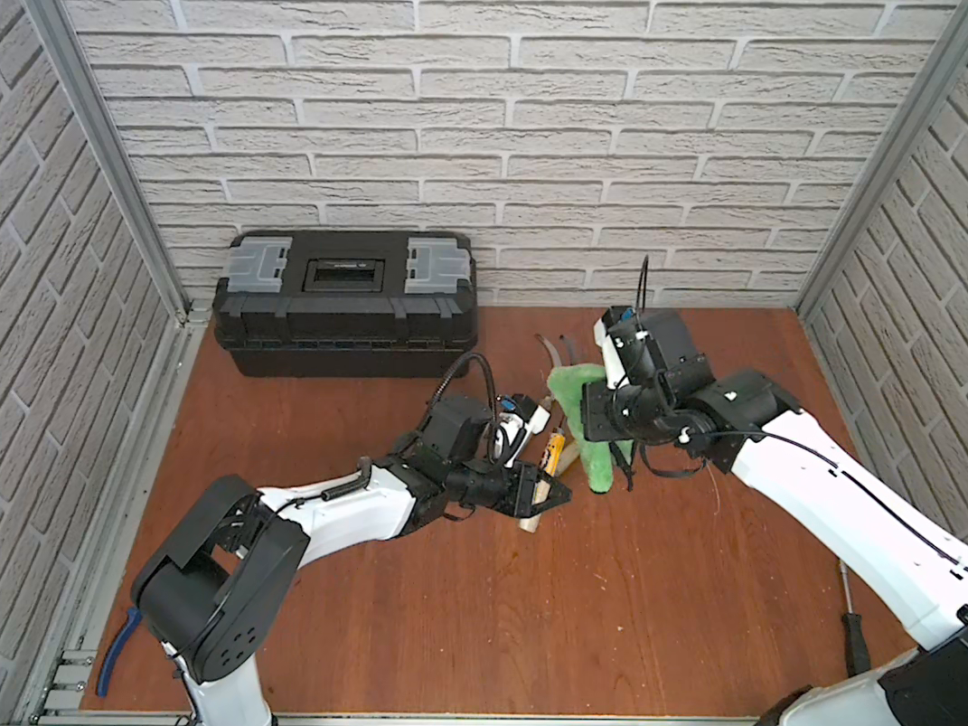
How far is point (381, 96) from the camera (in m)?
0.961
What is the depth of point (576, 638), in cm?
85.7
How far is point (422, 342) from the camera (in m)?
1.026
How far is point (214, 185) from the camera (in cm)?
107.5
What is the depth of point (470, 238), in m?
1.143
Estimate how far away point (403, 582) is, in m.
0.900
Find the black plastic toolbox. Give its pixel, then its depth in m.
(287, 304), 0.996 m
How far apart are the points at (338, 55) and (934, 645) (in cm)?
92.4
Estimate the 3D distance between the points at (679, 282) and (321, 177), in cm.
68.1
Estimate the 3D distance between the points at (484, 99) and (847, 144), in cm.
57.5
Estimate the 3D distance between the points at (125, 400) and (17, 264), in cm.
33.0
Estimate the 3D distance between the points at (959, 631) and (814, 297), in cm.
91.8
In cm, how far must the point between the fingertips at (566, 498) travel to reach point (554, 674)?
22.2
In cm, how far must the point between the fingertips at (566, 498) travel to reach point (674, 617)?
22.6
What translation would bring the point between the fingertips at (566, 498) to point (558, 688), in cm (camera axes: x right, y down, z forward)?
-1.4, 23.4, -2.2
